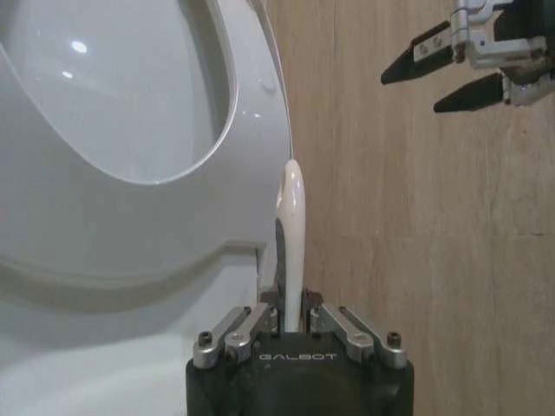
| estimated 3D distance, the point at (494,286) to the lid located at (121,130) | 55.5 cm |
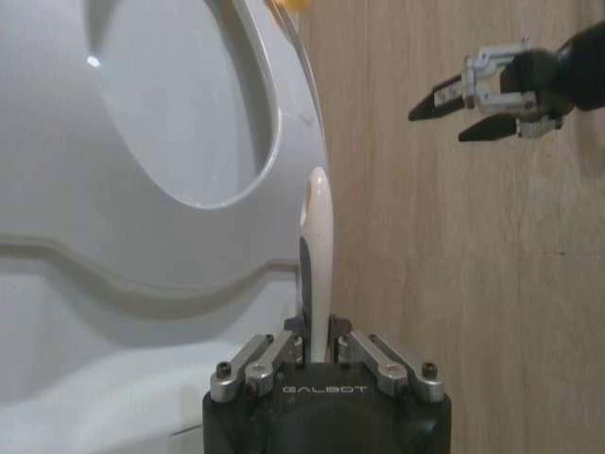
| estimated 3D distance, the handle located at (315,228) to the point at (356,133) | 64.7 cm |
